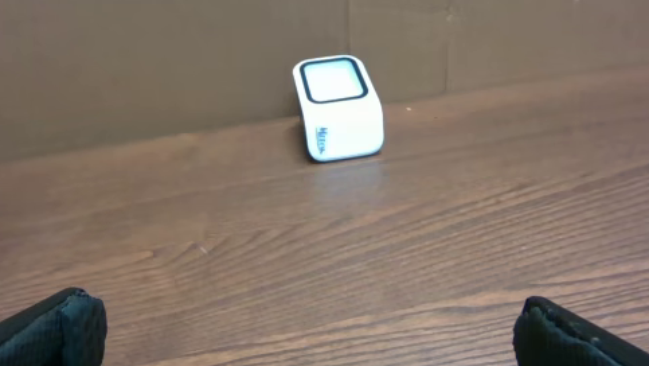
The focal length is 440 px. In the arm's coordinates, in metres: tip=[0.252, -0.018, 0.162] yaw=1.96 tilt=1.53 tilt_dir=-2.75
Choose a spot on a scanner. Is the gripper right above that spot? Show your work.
Scanner: pixel (340, 108)
Spot straight below the gripper: below the picture
Offset right in the picture ≈ 0.030 m
Offset up in the picture ≈ 0.392 m
Picture right, in the arm's axes = (cos(yaw), sin(yaw)) = (cos(1.96), sin(1.96)) = (-0.379, 0.925)
Picture up, in the arm's axes = (-sin(yaw), cos(yaw)) = (-0.925, -0.379)
Move = offset right · picture right + offset up · picture up = 0.030 · (-0.379, 0.925) + 0.392 · (-0.925, -0.379) = (-0.374, -0.121) m
Goal = tip + move = (0.252, -0.018) + (-0.374, -0.121) = (-0.122, -0.139) m
Length of the move = √((-0.374)² + (-0.121)²) = 0.393 m
Lined up (within 0.02 m)? 0.393 ≥ 0.02, so no
